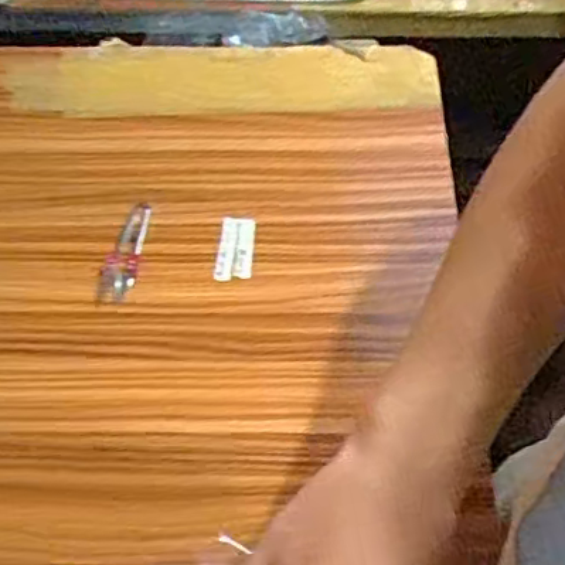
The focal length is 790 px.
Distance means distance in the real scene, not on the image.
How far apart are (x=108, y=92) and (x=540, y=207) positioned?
0.461 metres

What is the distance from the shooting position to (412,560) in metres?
0.369

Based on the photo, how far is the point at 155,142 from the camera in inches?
27.67

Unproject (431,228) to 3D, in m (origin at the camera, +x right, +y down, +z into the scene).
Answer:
(0.120, -0.043, 0.641)

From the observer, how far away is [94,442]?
0.525 metres

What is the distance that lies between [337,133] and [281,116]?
55 millimetres

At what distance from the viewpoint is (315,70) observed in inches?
29.80

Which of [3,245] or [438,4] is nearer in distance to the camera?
[3,245]

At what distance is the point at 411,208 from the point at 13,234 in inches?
12.77

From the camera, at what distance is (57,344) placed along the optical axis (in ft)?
1.877

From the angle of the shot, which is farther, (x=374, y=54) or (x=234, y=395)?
(x=374, y=54)

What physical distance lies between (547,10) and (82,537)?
27.44 inches

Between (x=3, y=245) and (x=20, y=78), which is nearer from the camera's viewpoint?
(x=3, y=245)

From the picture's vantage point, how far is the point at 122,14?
84.7 centimetres

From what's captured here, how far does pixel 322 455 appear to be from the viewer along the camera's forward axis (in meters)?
0.517

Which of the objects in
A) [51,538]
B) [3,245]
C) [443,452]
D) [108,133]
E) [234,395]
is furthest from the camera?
[108,133]

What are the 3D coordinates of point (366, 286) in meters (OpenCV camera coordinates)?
(0.064, 0.003, 0.603)

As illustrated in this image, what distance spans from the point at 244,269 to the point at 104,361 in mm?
129

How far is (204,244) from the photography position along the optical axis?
2.085ft

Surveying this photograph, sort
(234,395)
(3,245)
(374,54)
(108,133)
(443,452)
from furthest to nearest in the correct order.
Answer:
(374,54) > (108,133) > (3,245) > (234,395) > (443,452)

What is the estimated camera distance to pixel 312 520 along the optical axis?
1.279 feet

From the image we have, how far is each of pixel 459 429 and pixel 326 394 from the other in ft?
0.550

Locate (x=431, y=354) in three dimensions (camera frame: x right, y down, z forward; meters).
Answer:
(0.075, 0.037, 0.401)
